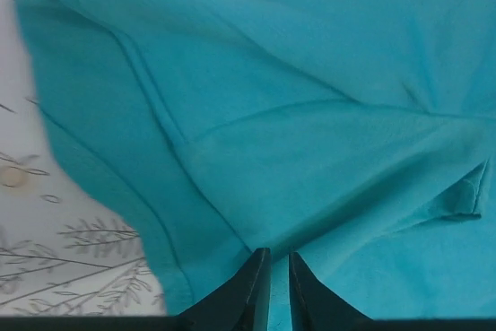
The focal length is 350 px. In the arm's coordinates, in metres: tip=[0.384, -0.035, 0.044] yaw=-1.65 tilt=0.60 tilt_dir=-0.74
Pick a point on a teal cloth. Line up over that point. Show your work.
Teal cloth: at (319, 126)
Where the gripper would land: (259, 234)
Offset right in the picture: about 0.029 m
Offset up in the picture: about 0.049 m
Picture right, in the arm's axes = (cos(yaw), sin(yaw)) = (cos(-1.65), sin(-1.65)) = (-0.079, -0.997)
Picture up, in the arm's axes = (-sin(yaw), cos(yaw)) = (0.997, -0.079)
Move = offset right * picture right + offset up * picture up = 0.029 * (-0.079, -0.997) + 0.049 * (0.997, -0.079) = (0.047, -0.033) m
Target = tip + move = (0.384, -0.035) + (0.047, -0.033) = (0.431, -0.068) m
Distance to move = sqrt(0.047^2 + (-0.033)^2) = 0.057 m
Lined up before the move (within 0.02 m)? 0.057 >= 0.02, so no
